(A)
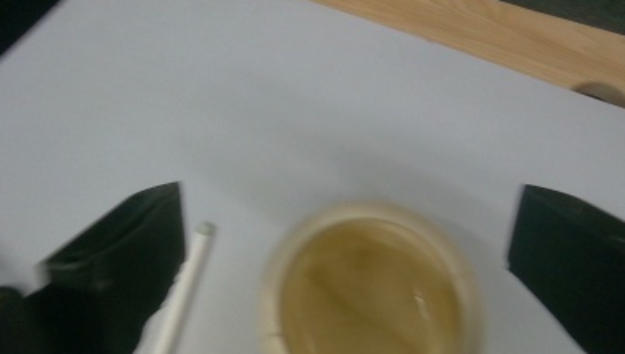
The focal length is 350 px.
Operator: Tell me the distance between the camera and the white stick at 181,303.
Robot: About 25.4 centimeters
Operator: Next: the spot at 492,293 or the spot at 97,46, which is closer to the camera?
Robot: The spot at 492,293
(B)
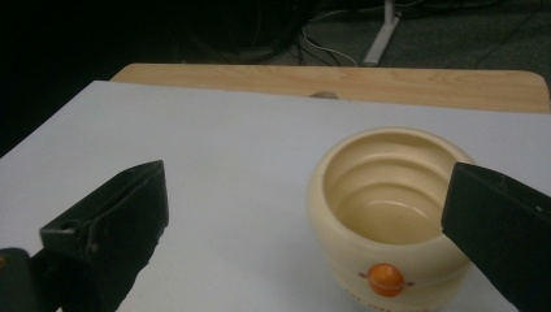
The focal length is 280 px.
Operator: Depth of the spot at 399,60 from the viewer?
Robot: About 139.0 centimeters
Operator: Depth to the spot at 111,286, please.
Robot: About 6.2 centimeters
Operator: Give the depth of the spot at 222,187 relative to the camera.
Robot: About 33.1 centimeters
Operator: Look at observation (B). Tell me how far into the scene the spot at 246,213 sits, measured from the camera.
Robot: About 29.9 centimeters
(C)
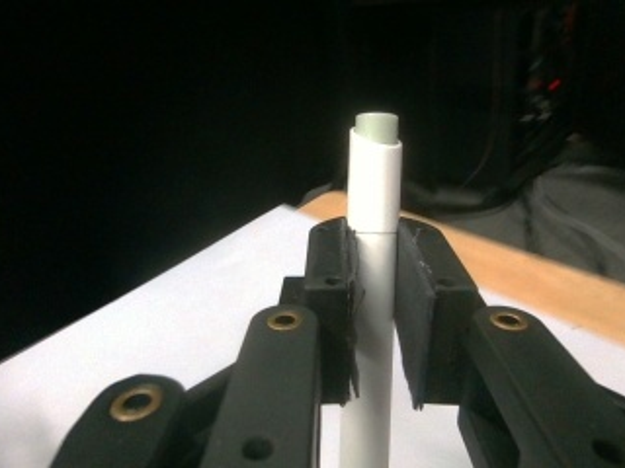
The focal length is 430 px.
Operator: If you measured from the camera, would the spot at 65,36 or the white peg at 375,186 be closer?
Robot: The white peg at 375,186
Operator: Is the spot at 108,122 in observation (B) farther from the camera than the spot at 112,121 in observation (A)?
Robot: Yes
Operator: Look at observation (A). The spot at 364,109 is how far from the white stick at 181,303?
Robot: About 21.3 centimeters
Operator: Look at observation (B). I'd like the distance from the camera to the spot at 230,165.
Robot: About 35.0 centimeters
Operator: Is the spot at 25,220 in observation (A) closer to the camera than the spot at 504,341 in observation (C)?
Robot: No
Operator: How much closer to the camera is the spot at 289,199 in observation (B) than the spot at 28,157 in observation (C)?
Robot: 36.1 centimeters
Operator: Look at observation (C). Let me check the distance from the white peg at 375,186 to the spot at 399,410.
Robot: About 27.3 centimeters
